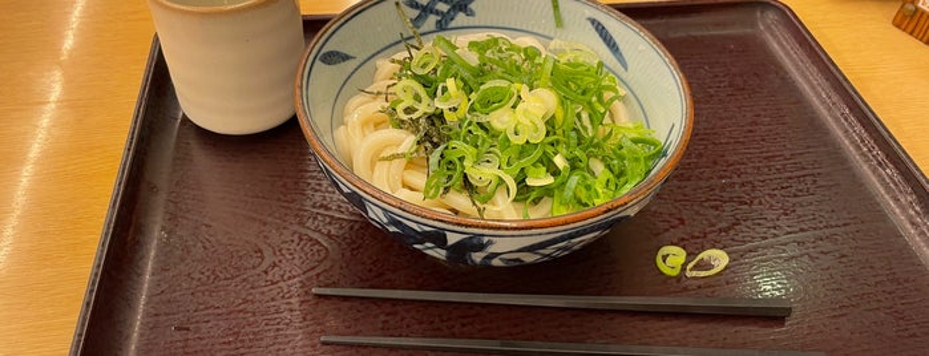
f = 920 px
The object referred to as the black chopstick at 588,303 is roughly 22 centimeters long.
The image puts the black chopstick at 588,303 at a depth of 43 centimeters.
